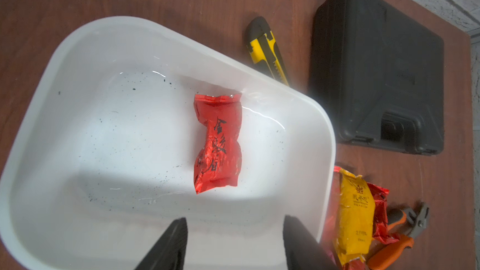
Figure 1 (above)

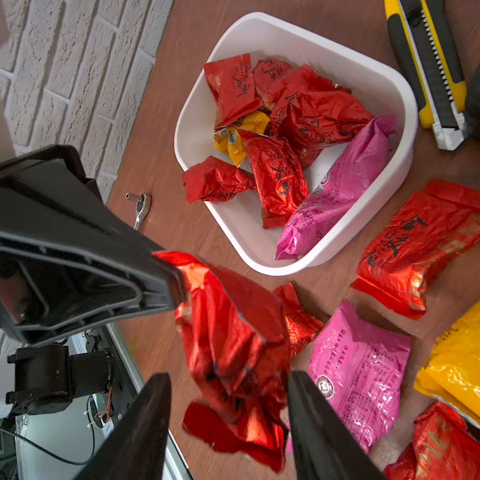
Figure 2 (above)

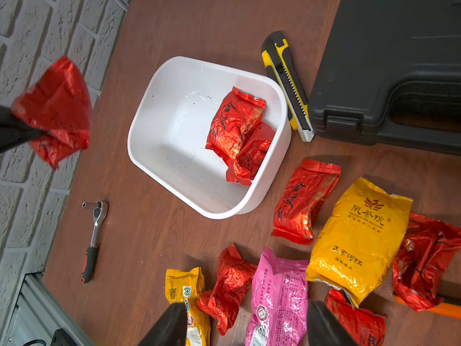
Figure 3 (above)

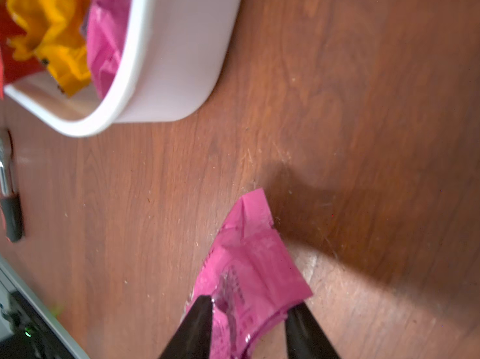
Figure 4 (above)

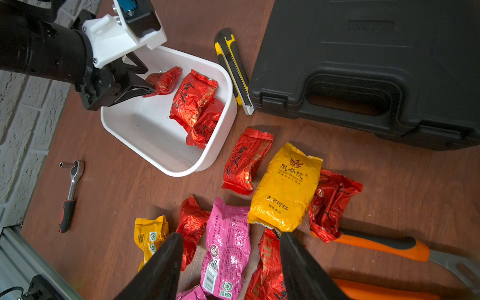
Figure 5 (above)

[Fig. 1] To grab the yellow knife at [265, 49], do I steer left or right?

right

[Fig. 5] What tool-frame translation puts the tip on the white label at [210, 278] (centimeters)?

2.9 to the left, 15.6 down and 6.4 forward

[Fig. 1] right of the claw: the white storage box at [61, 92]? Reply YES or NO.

NO.

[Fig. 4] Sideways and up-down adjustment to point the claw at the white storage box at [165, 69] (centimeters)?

3.5 to the left and 8.7 up

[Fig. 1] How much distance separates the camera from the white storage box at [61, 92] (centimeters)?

12.5

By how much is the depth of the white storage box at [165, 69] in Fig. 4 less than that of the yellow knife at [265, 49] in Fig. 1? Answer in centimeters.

14.3

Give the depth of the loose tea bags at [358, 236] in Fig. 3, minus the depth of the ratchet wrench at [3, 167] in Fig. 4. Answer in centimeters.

-8.7

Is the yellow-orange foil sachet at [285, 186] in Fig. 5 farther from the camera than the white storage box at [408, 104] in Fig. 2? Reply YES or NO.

YES.

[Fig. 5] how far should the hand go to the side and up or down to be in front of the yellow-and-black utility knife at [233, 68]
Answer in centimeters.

0.0 to the right and 7.3 up

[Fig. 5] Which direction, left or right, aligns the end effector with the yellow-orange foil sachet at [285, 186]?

right

